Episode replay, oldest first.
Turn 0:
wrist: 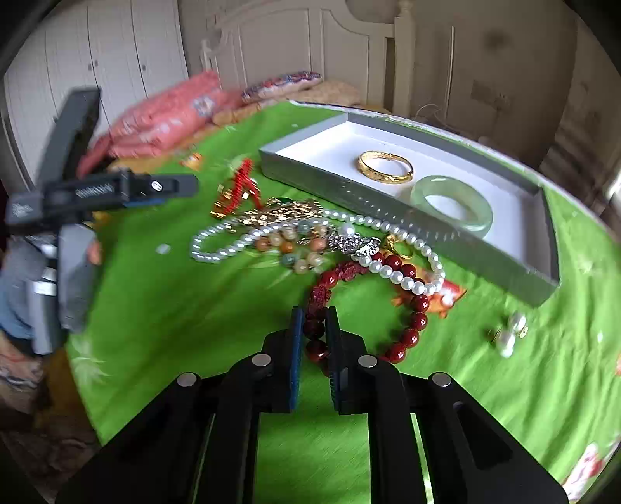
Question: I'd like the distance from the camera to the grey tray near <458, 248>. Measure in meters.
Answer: 0.146

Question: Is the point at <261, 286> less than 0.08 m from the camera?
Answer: No

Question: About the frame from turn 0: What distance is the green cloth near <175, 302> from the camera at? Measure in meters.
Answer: 0.148

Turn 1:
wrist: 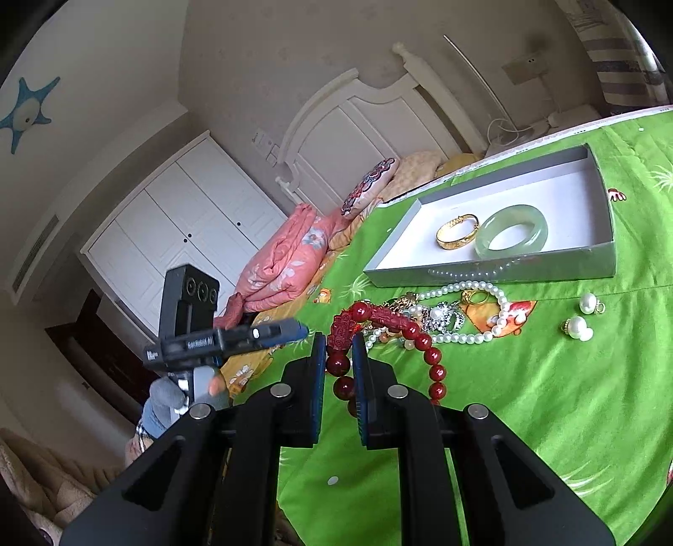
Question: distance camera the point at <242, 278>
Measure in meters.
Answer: 1.459

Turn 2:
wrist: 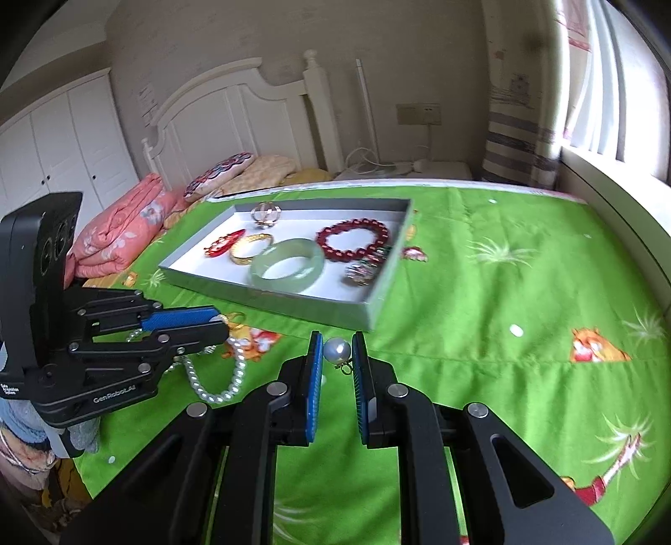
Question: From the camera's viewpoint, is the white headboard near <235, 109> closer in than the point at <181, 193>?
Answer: Yes

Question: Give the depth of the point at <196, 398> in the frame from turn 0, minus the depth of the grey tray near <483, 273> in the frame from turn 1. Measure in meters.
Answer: -0.139

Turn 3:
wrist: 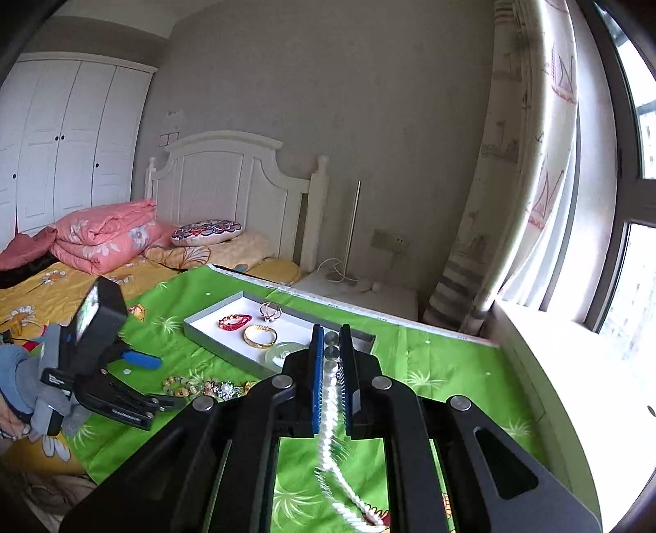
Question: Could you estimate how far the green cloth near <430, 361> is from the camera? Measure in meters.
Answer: 0.425

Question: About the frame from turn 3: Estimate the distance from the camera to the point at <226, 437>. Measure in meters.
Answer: 0.061

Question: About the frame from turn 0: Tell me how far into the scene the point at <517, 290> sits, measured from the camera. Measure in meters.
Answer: 0.125

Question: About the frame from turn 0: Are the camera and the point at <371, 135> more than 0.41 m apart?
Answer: No

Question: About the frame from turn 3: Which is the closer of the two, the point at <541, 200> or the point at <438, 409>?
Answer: point at <438, 409>

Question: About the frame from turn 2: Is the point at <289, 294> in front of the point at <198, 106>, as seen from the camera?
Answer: Yes

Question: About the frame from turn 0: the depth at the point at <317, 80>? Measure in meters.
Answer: 0.850

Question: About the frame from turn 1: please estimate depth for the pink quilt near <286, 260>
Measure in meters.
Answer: 1.227

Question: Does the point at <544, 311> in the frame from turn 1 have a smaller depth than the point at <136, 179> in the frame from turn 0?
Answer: No

